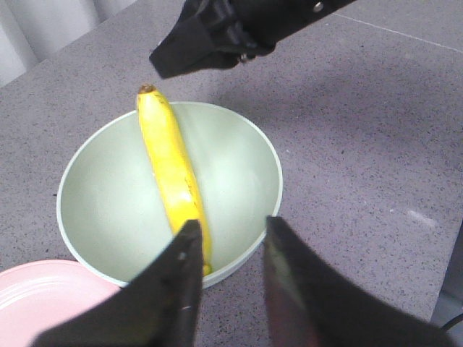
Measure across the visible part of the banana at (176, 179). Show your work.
True size ≈ 3.7 cm
Opposite edges: (157, 185), (194, 174)
Size in the image = √((194 − 157)² + (185 − 174)²) = 39 px
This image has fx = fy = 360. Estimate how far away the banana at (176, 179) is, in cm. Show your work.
Distance from the camera = focal length × true size ÷ size in the image = 360 × 3.7 ÷ 39 = 34.2 cm
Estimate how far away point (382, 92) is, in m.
0.519
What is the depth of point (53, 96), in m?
0.514
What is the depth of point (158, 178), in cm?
34.7
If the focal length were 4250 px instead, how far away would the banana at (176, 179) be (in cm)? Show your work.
Distance from the camera = focal length × true size ÷ size in the image = 4250 × 3.7 ÷ 39 = 403.2 cm
